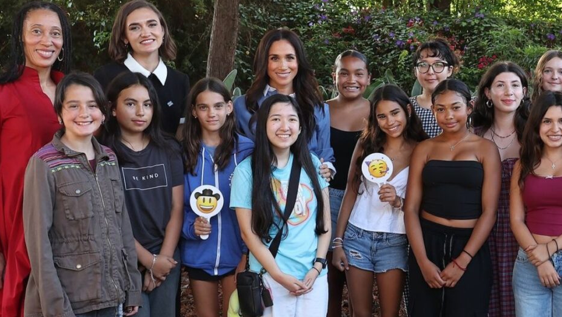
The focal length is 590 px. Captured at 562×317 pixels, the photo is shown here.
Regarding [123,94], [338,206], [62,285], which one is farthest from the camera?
[338,206]

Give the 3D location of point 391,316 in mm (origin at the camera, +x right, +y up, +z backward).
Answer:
(633, -903, -3388)

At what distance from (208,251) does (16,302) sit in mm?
979

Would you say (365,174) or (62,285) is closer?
(62,285)

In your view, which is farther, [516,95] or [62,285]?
[516,95]

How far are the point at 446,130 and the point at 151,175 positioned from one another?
1.65 m

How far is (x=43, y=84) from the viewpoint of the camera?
3.03 meters

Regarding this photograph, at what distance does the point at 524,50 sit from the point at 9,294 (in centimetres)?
728

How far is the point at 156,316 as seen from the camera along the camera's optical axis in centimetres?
314

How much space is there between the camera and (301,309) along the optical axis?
3070mm

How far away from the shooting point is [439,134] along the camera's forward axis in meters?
3.58

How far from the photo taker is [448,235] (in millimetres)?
3198

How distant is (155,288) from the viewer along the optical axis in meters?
3.12

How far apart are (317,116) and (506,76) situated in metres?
1.13

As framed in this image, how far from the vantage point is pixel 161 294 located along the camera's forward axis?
314 cm

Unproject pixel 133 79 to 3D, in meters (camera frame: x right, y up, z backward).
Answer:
(-0.79, 0.42, -3.16)

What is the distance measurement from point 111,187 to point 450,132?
186cm

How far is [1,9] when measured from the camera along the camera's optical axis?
870 centimetres

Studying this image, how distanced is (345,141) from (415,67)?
714 millimetres

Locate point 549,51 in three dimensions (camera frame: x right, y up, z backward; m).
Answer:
(1.81, 0.72, -3.98)

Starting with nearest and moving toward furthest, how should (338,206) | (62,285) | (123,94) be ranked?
(62,285), (123,94), (338,206)

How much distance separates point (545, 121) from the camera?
314 cm

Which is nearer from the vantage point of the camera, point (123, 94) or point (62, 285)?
point (62, 285)
